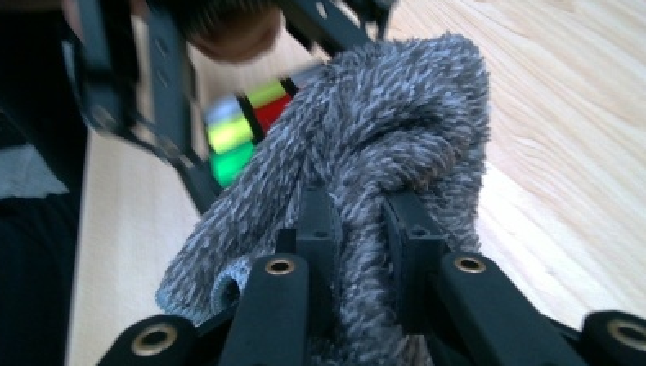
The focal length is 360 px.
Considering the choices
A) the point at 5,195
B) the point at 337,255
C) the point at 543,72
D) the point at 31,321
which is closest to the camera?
the point at 337,255

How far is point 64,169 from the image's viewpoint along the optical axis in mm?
420

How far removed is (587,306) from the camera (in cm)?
16.8

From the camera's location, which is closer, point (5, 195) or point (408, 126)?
point (408, 126)

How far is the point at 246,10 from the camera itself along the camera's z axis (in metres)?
0.149

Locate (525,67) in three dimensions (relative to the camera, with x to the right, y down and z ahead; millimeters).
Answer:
(159, -90, 276)

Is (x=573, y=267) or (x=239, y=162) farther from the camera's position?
(x=573, y=267)

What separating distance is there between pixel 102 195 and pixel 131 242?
0.143 ft

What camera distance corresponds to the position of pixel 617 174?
8.39 inches

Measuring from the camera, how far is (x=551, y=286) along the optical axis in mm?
175

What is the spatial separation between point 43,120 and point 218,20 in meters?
0.329

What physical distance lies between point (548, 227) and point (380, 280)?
0.158 meters

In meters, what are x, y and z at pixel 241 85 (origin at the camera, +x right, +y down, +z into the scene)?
(-0.064, -0.076, 0.277)

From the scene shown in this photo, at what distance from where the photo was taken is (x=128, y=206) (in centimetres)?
21.4

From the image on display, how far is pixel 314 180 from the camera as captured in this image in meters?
0.094

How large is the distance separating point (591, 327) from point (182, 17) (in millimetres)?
136

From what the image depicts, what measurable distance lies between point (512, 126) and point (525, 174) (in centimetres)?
4.1

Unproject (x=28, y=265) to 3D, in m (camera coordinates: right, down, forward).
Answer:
(-0.195, 0.055, 0.235)

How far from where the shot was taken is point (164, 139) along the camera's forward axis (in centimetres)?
12.0

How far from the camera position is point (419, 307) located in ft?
0.248

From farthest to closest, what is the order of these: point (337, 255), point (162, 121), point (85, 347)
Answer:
1. point (85, 347)
2. point (162, 121)
3. point (337, 255)

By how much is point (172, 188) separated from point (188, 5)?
128 millimetres
